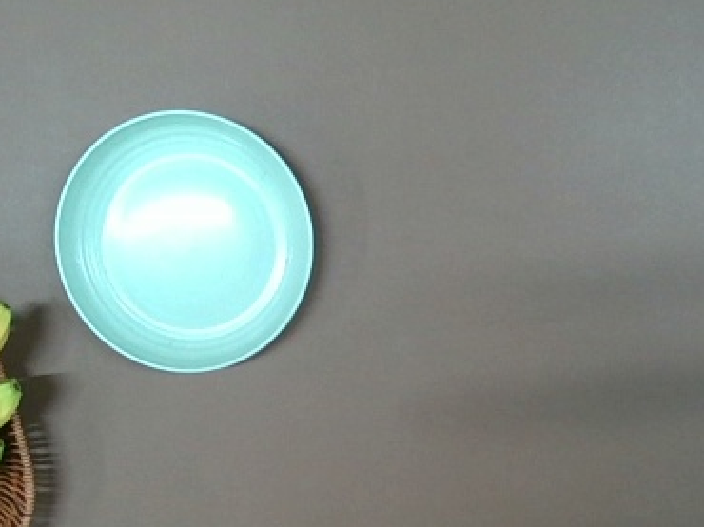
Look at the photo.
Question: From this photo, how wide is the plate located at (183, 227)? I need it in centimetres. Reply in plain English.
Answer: Around 19.7 centimeters across.

